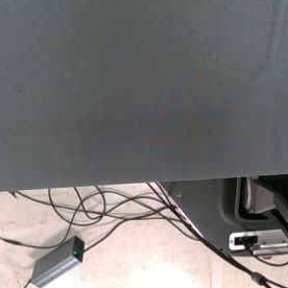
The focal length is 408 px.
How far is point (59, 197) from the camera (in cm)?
133.4
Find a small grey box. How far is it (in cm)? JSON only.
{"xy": [55, 263], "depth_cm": 140.4}
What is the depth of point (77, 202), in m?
1.348
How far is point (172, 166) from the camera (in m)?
0.234
